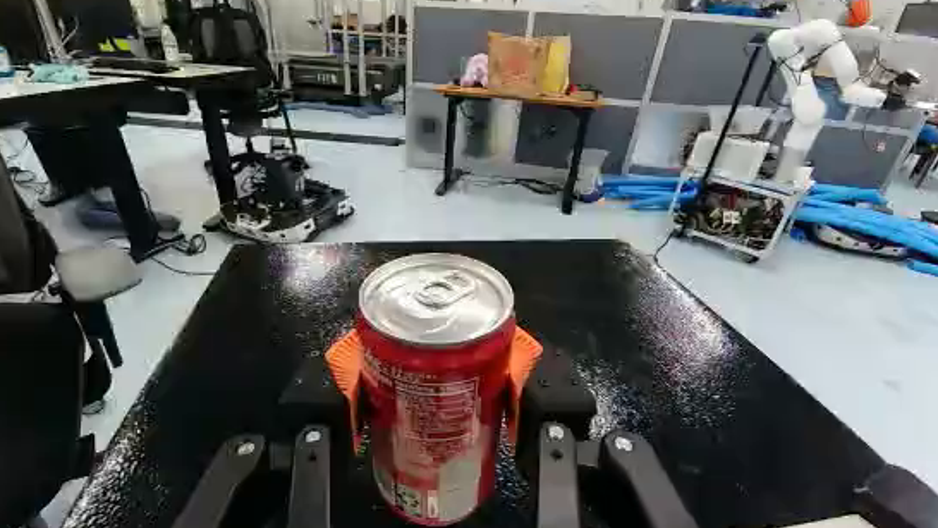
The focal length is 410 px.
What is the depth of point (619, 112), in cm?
285.1
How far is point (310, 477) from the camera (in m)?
0.114
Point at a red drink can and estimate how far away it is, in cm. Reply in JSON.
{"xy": [430, 413], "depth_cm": 14.7}
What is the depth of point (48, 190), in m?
2.552
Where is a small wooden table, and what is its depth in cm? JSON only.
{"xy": [531, 98], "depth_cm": 229.7}
